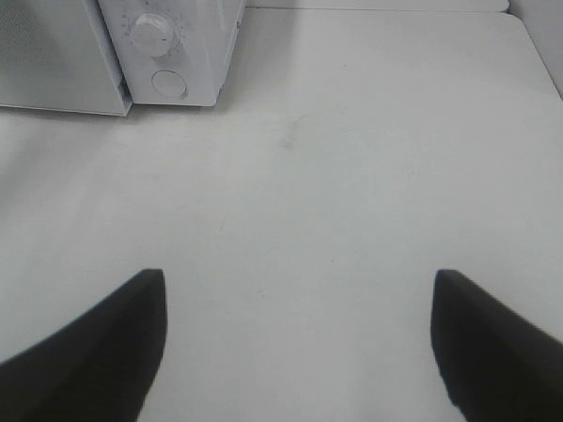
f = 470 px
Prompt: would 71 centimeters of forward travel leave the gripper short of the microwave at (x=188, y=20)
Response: No.

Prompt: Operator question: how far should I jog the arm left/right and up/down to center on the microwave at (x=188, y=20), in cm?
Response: Left: 9.8 centimeters, then up: 5.4 centimeters.

